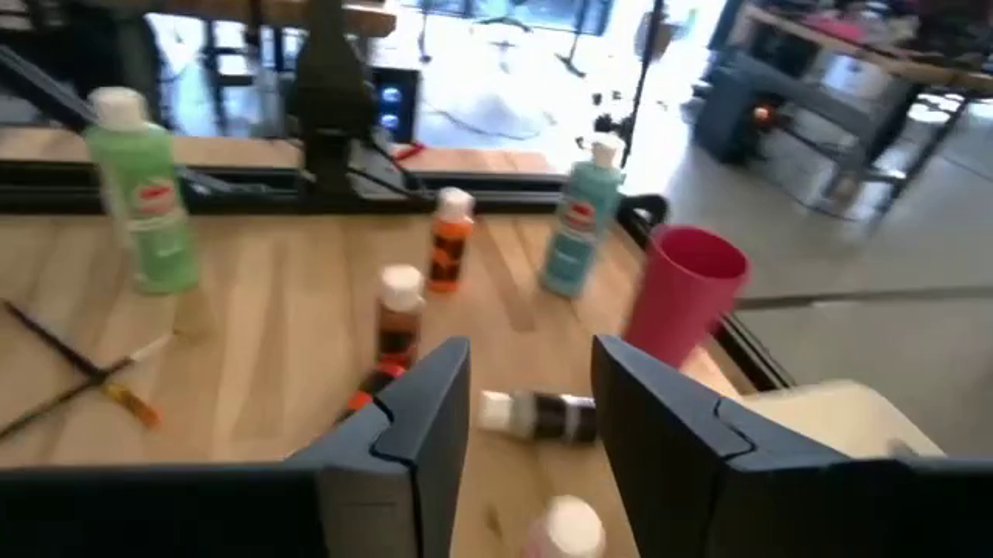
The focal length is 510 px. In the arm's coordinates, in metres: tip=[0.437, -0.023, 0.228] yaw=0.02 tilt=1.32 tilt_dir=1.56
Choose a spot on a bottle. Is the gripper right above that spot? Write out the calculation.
Bottle: at (129, 144)
Going straight down, the gripper lands: below the picture
Error right in the picture ≈ -0.258 m
Error up in the picture ≈ 0.258 m
Picture right, in the arm's axes = (cos(yaw), sin(yaw)) = (cos(0.02), sin(0.02)) = (1.000, 0.020)
Picture up, in the arm's axes = (-sin(yaw), cos(yaw)) = (-0.020, 1.000)
Move = error right * picture right + error up * picture up = -0.258 * (1.000, 0.020) + 0.258 * (-0.020, 1.000) = (-0.263, 0.253) m
Goal = tip + move = (0.437, -0.023) + (-0.263, 0.253) = (0.174, 0.230) m
Distance to move = sqrt((-0.263)^2 + 0.253^2) = 0.365 m
Lined up (within 0.02 m)? 0.365 >= 0.02, so no
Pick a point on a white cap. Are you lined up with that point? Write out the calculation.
White cap: at (118, 101)
Going straight down, the gripper lands: below the picture
Error right in the picture ≈ -0.265 m
Error up in the picture ≈ 0.269 m
Picture right, in the arm's axes = (cos(yaw), sin(yaw)) = (cos(0.02), sin(0.02)) = (1.000, 0.020)
Picture up, in the arm's axes = (-sin(yaw), cos(yaw)) = (-0.020, 1.000)
Move = error right * picture right + error up * picture up = -0.265 * (1.000, 0.020) + 0.269 * (-0.020, 1.000) = (-0.270, 0.264) m
Goal = tip + move = (0.437, -0.023) + (-0.270, 0.264) = (0.167, 0.241) m
Distance to move = sqrt((-0.270)^2 + 0.264^2) = 0.378 m
Lined up (within 0.02 m)? 0.378 >= 0.02, so no
